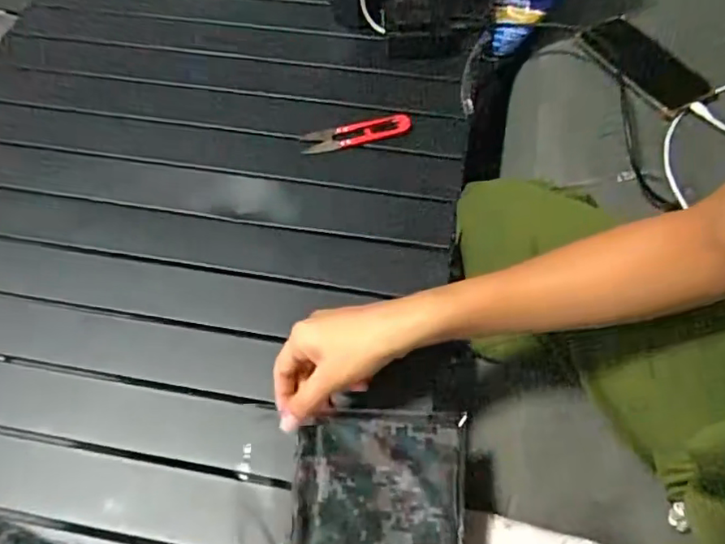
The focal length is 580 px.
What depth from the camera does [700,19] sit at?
73.4 centimetres

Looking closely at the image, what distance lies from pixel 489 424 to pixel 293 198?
0.290 m

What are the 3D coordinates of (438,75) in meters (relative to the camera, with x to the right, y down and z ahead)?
(0.090, -0.235, 0.693)

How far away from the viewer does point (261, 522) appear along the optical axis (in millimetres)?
424

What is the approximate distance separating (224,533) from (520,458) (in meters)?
0.263

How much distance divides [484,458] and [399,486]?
5.08 inches

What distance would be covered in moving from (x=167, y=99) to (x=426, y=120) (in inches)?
11.82

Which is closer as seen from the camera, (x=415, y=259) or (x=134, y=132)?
(x=415, y=259)

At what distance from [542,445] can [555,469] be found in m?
0.023

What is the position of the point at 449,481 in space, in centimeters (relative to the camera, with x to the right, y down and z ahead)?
(6.5, 15.7, 43.2)

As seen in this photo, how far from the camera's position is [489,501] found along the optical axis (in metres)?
0.511

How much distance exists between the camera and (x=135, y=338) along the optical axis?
505 mm

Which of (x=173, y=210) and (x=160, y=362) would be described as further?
(x=173, y=210)

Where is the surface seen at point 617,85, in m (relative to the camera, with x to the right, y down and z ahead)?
(0.314, -0.229, 0.712)

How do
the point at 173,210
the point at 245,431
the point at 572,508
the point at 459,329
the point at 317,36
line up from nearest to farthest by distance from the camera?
the point at 459,329 → the point at 245,431 → the point at 572,508 → the point at 173,210 → the point at 317,36

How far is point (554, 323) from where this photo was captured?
1.340 feet

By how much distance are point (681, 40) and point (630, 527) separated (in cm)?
58.6

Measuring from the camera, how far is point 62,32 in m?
0.726

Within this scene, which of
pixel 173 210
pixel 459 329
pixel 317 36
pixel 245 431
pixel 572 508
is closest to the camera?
pixel 459 329

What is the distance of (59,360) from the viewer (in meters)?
0.501

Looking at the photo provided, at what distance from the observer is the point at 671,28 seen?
73.5cm

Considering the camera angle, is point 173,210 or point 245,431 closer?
point 245,431

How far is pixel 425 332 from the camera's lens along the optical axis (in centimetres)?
40.1
